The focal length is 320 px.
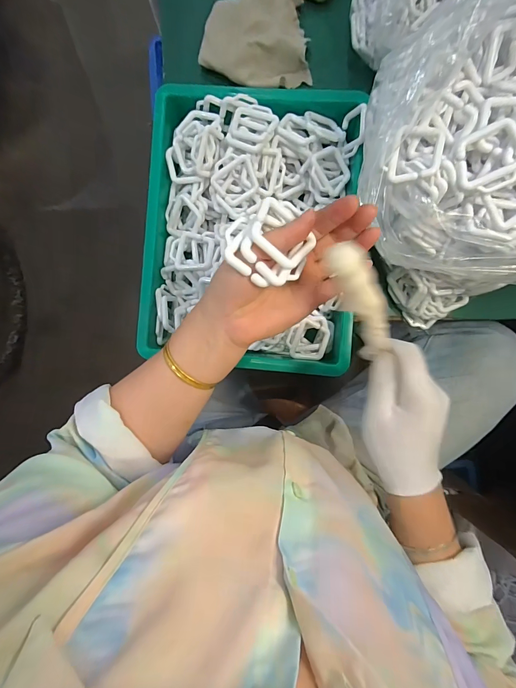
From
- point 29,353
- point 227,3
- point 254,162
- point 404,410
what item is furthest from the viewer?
point 29,353

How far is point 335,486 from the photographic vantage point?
0.897 ft

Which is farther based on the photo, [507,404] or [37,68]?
[37,68]

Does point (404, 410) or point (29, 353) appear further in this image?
point (29, 353)

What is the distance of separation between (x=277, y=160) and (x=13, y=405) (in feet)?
4.956

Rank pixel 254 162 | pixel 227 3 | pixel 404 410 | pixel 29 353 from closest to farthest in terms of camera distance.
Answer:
pixel 404 410 → pixel 254 162 → pixel 227 3 → pixel 29 353

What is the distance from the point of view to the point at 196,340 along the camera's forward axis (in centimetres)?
28.3

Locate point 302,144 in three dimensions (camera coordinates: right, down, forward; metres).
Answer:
(0.053, -0.241, 0.392)

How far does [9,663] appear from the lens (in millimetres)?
128

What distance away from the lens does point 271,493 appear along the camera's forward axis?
23.8cm

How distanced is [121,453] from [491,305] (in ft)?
1.653

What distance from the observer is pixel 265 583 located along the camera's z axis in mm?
192

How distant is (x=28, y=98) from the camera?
1367 mm

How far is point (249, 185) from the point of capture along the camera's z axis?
0.404m

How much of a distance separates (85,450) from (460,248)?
41.7cm

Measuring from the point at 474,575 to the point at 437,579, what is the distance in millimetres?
35

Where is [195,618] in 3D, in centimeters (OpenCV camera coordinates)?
(-3.2, 13.8, 16.4)

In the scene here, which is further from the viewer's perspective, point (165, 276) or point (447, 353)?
point (447, 353)

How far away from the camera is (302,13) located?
468mm

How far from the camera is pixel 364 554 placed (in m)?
0.226

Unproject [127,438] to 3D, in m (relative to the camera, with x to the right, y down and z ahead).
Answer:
(-0.118, 0.085, 0.292)

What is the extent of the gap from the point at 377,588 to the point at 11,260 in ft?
5.209

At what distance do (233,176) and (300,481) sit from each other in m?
0.360
